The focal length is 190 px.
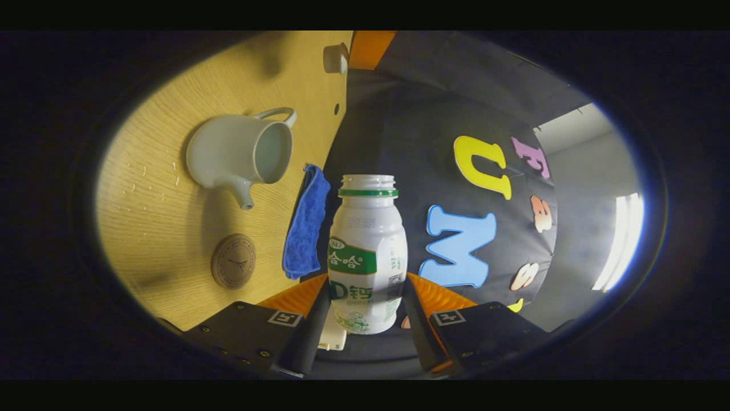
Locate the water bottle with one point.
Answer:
[368, 250]

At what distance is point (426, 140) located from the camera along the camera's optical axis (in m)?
0.679

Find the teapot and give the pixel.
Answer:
[239,150]

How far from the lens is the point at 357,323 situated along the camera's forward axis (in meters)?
0.125

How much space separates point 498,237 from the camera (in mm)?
563

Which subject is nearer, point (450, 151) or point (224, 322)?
point (224, 322)

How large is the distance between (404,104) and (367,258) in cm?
82.5

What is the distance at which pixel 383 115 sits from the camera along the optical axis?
2.174ft

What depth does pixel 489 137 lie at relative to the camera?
25.25 inches

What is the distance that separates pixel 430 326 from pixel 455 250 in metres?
0.571

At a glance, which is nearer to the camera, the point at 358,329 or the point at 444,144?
the point at 358,329

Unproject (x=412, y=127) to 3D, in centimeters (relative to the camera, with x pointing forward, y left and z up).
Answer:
(66.9, -21.5, 45.3)

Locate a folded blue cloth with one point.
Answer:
(305, 225)

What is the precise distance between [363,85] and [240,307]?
93.4 centimetres

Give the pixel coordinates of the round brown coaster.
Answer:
(233, 260)

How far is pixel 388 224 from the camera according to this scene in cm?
11.6

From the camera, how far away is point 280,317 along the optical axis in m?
0.073

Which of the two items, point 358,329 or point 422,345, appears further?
point 358,329

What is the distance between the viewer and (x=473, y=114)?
0.615 m

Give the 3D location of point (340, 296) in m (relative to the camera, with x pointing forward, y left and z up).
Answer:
(0.125, 0.014, -0.059)

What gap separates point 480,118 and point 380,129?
1.650 ft
